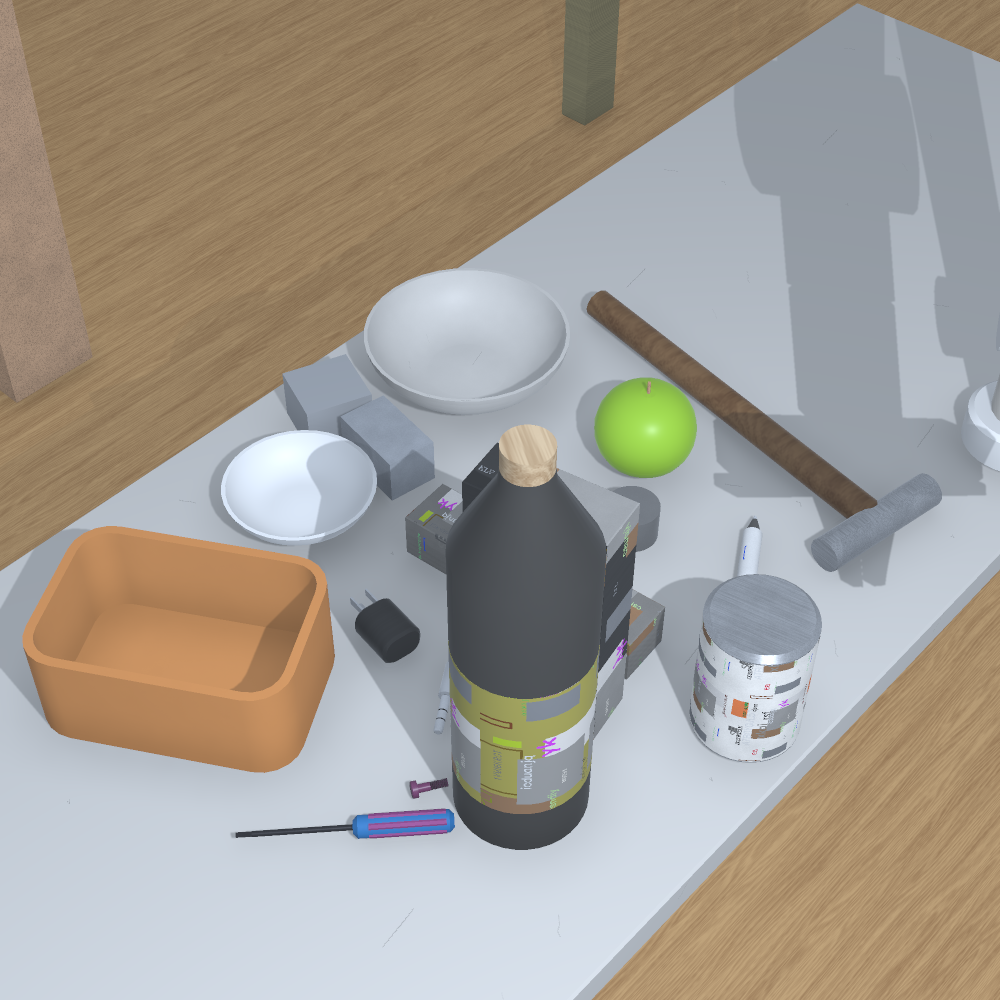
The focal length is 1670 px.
**Question:** How far into the scene is the bottle near (523, 648), counting from the camera?
[A] 0.907 m [B] 0.415 m
**Answer:** [A] 0.907 m

**Question:** Who's farther from the camera here, the can near (754, 667) or the bowl near (299, 487)?
[A] the bowl [B] the can
**Answer:** [A] the bowl

**Question:** Pixel (916, 312) and the screwdriver near (379, 825): which one is nearer to the camera?
[A] the screwdriver near (379, 825) [B] pixel (916, 312)
**Answer:** [A] the screwdriver near (379, 825)

**Question:** Is pixel (159, 959) or is pixel (992, 813) the farther one from the camera?
[A] pixel (159, 959) [B] pixel (992, 813)
**Answer:** [B] pixel (992, 813)

